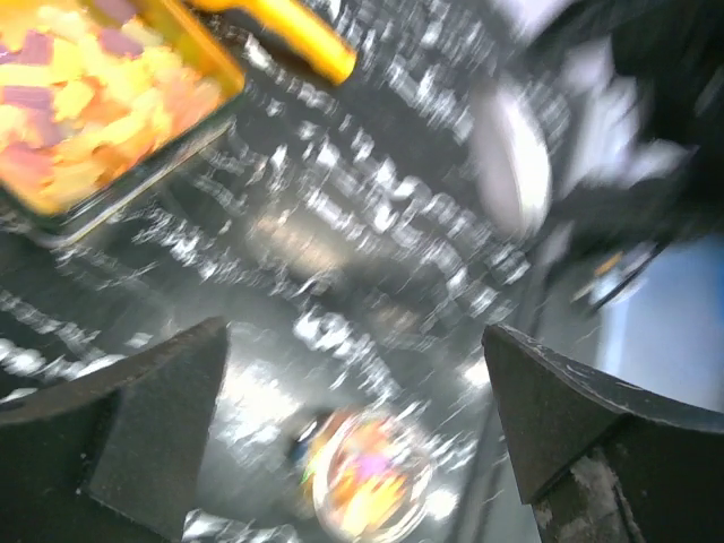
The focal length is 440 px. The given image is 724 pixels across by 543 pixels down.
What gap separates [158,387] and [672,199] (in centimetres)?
24.3

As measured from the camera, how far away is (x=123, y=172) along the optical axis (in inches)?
10.27

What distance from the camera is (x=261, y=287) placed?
1.119ft

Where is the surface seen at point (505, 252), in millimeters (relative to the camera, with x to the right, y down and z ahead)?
(157, -25, 488)

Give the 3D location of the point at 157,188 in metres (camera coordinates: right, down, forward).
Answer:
(-0.151, -0.064, 0.322)

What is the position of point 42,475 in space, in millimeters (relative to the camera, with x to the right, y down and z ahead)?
(-46, 29, 63)

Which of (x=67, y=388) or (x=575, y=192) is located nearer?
(x=67, y=388)

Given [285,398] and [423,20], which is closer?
[285,398]

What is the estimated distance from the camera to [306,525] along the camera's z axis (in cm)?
31.2

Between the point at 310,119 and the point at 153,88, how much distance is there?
0.438 ft

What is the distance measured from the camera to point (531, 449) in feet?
0.337

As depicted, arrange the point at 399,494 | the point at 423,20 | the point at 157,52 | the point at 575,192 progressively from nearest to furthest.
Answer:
the point at 575,192, the point at 399,494, the point at 157,52, the point at 423,20

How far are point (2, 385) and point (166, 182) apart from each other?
0.538ft

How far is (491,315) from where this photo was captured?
1.491 feet

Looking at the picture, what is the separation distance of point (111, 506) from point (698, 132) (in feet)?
0.925

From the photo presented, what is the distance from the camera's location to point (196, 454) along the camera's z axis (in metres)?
0.123

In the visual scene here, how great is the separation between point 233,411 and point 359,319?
4.92 inches

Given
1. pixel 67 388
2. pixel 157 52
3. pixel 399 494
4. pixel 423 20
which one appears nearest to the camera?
pixel 67 388

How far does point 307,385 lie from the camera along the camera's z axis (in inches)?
13.35

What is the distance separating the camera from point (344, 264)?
1.256 feet

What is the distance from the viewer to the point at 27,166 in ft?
0.883

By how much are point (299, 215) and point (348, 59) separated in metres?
0.164

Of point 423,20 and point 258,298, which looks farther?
point 423,20
